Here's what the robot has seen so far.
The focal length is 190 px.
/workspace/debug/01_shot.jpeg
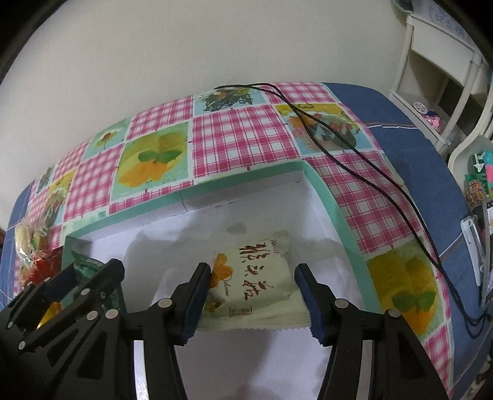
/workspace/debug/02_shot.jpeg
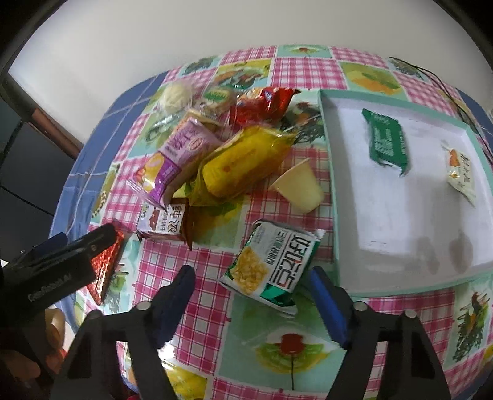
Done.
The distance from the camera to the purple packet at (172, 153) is 16 cm.
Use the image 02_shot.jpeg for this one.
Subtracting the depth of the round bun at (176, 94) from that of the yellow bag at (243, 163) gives -9 cm.
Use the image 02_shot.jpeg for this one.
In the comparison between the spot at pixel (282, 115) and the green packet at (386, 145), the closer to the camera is the green packet at (386, 145).
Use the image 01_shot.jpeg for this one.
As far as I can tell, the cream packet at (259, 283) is 11 cm from the camera.
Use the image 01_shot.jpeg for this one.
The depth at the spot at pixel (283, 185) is 18 cm.
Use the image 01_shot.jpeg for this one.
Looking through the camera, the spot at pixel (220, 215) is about 18 cm away.
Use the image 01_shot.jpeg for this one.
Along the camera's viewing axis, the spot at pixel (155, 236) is 17 cm out.
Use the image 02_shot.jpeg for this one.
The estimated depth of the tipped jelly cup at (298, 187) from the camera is 15 cm.
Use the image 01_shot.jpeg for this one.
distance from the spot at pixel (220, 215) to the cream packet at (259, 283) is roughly 9 cm
